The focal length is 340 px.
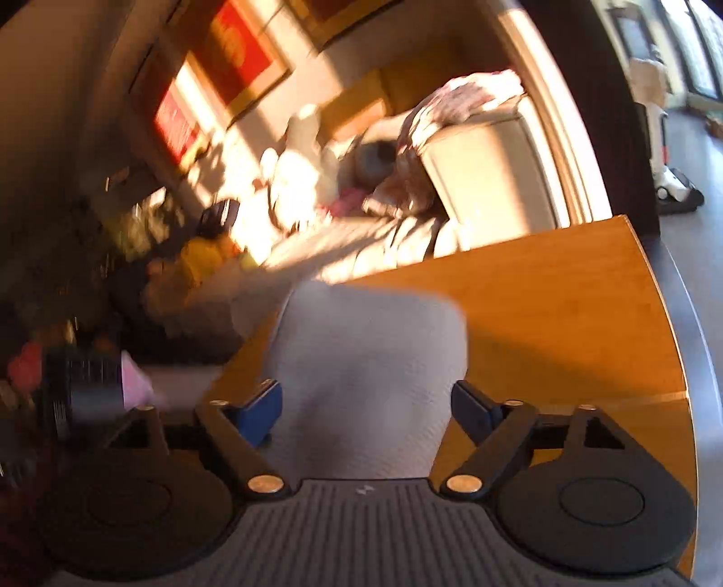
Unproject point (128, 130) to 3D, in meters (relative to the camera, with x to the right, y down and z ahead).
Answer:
(-2.255, -1.684, 2.290)

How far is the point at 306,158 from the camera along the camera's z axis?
142.8 centimetres

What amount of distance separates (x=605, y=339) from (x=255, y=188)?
2301 millimetres

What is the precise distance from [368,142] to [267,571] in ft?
4.669

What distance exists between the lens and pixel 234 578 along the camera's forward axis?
34 mm

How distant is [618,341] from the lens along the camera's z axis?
0.672 ft

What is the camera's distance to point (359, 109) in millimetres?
1377

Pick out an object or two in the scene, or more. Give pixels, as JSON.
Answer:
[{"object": "grey cloth", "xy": [371, 370]}]

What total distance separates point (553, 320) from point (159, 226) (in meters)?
3.711

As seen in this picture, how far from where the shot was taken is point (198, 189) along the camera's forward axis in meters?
2.422

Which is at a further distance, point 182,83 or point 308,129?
point 182,83

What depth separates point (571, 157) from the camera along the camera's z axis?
78.4 centimetres

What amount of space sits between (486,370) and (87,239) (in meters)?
3.526

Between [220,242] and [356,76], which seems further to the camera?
[220,242]

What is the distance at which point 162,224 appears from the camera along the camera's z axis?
2.973 meters

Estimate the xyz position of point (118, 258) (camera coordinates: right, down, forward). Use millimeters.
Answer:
(-2316, -458, 2527)

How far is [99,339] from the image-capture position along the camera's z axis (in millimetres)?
2125

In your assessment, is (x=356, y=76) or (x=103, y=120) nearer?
(x=356, y=76)
